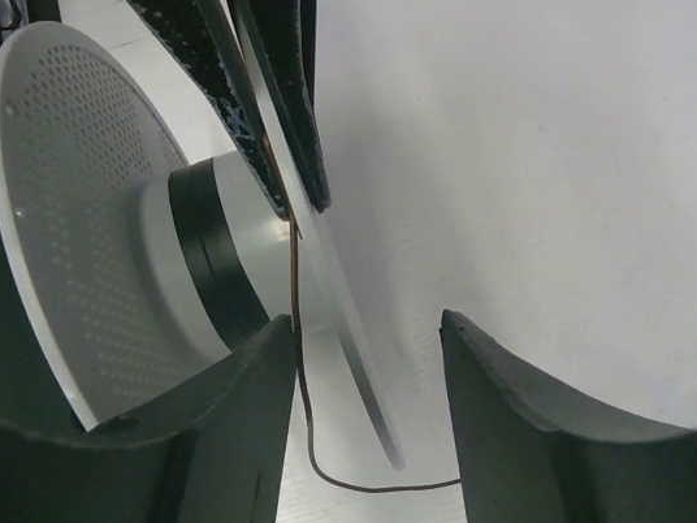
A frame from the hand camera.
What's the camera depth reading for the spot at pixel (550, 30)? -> Roughly 13.5 inches
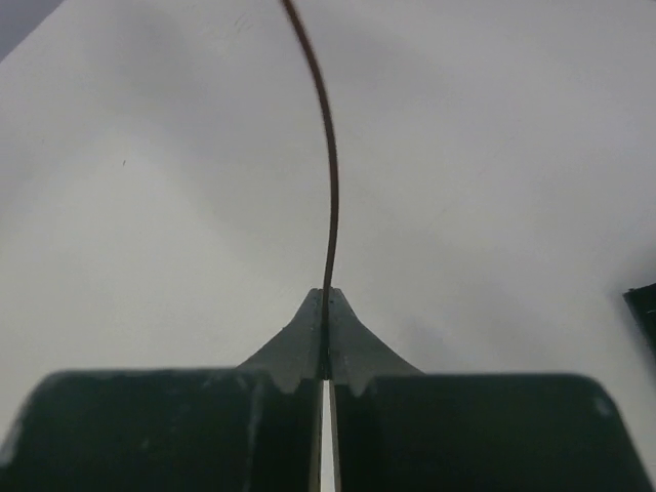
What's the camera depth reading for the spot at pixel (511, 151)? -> Roughly 13.1 inches
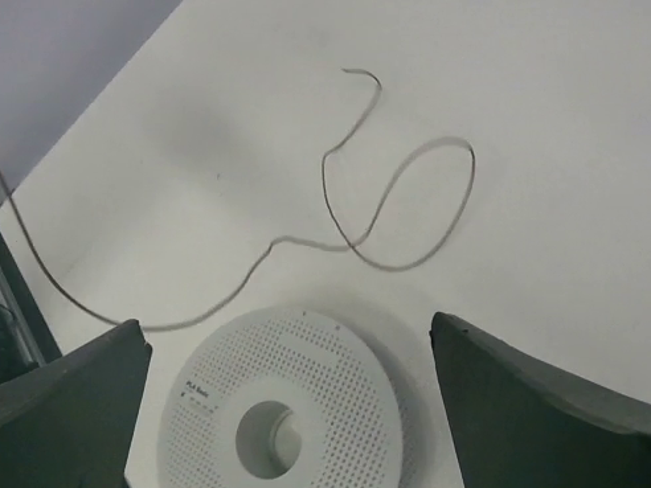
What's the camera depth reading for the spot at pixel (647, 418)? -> Roughly 3.0 inches
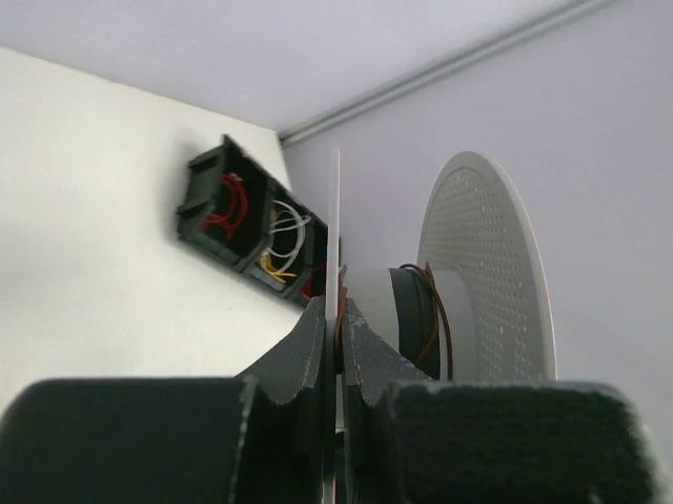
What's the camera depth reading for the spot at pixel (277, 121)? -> Roughly 34.3 inches
